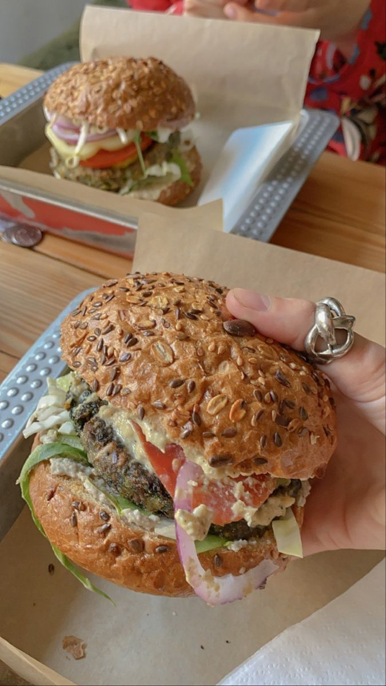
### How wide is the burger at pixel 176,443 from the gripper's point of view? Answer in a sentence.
The breadth of the burger at pixel 176,443 is about 11.7 cm.

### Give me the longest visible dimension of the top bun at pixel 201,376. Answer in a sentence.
At full length, the top bun at pixel 201,376 measures close to 10.6 cm.

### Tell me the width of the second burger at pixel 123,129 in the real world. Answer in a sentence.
From the image, the width of the second burger at pixel 123,129 is estimated at 10.8 cm.

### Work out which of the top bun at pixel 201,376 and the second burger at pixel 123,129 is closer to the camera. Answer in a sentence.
When the top bun at pixel 201,376 and the second burger at pixel 123,129 are compared by distance to the camera, the closer is the top bun.

